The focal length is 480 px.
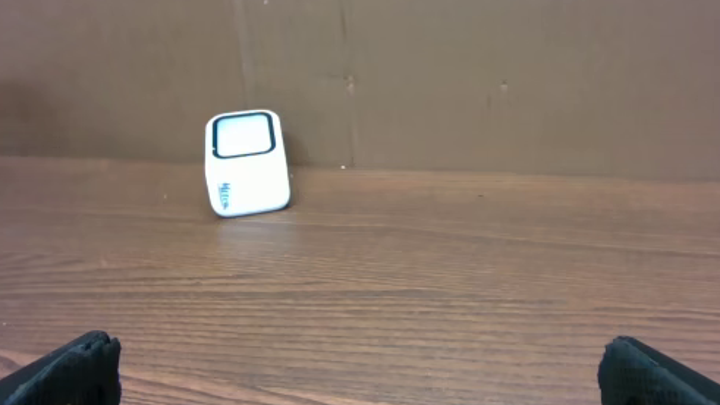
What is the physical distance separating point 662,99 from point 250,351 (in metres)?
0.517

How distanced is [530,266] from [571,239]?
0.068 meters

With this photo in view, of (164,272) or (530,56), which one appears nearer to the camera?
(164,272)

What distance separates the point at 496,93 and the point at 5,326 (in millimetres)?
546

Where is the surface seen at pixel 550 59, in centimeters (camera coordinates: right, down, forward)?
(22.3, -16.7, 54.1)

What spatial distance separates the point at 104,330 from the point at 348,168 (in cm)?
36.3

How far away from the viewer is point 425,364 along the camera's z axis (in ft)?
1.110

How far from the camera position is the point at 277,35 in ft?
1.992

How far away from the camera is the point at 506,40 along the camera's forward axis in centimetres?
54.3

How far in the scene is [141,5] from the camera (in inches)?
24.95

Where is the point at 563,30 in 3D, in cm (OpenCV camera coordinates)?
(23.1, -19.5, 52.3)

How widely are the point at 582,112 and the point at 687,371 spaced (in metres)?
0.546

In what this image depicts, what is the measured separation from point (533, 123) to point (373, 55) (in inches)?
8.52

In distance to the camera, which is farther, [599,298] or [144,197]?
[144,197]

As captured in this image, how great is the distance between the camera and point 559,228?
1.594 feet

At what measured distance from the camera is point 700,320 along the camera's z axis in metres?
0.355

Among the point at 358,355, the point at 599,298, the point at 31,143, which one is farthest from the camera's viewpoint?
the point at 31,143

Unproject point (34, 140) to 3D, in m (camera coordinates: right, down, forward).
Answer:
(-0.533, -0.103, 0.786)

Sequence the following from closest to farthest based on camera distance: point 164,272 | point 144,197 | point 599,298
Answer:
point 599,298 → point 164,272 → point 144,197

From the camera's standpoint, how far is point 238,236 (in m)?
0.513

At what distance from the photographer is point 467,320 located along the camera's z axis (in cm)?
37.3

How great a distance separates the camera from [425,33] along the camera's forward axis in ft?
1.841

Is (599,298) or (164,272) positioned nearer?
(599,298)
